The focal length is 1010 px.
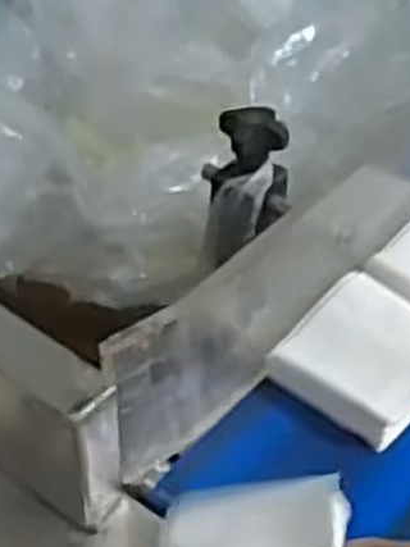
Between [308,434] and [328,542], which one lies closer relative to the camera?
[328,542]

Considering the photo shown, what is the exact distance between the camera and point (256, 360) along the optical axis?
62.2 centimetres

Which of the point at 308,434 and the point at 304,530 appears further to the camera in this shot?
the point at 308,434

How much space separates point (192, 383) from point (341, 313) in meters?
0.122

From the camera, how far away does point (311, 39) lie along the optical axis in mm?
1178

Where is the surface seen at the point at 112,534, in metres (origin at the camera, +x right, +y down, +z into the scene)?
(-0.052, 0.146, 0.567)

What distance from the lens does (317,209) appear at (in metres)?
0.600

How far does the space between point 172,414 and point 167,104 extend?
488 millimetres

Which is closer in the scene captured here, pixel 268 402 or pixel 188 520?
pixel 188 520

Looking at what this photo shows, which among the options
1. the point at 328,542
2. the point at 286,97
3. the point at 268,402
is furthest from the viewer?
the point at 286,97

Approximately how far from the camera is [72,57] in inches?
48.12

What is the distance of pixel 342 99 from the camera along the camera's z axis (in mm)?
1016

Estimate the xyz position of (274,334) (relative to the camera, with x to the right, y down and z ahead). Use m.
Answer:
(0.044, 0.038, 0.626)

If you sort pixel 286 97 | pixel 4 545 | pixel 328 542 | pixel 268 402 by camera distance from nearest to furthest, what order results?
1. pixel 328 542
2. pixel 4 545
3. pixel 268 402
4. pixel 286 97

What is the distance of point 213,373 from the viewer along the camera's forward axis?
59.2cm

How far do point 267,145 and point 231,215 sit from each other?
2.04 inches

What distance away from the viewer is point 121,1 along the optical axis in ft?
4.273

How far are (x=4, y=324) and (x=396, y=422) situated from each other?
0.231 m

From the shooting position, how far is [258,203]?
0.658 metres

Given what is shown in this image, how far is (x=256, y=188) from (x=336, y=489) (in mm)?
222

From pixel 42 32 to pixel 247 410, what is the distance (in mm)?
750

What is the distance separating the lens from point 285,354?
0.627m

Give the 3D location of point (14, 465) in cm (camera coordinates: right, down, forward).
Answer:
(-10.9, 11.2, 59.4)
